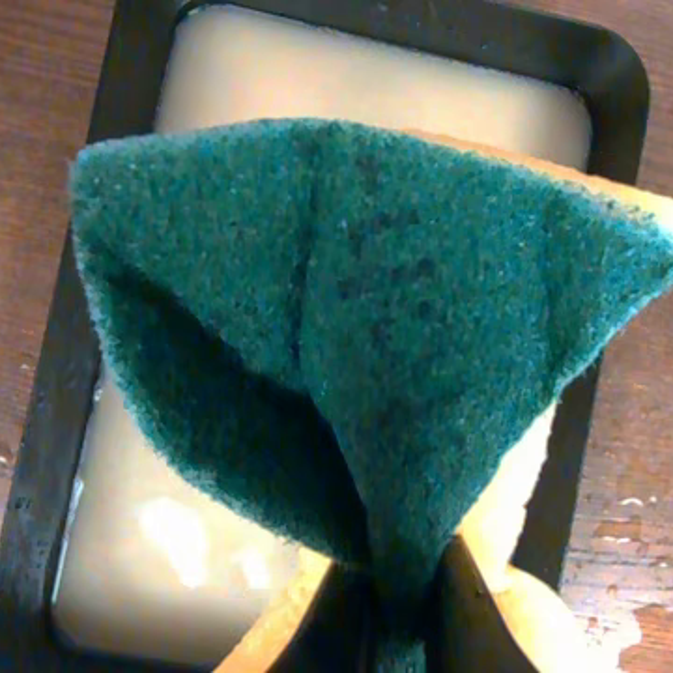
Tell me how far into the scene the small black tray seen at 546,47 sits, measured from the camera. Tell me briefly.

It's about 23.1 cm away.

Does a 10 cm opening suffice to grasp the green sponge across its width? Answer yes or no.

yes

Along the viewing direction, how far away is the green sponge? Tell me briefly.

Maybe 7.6 cm.

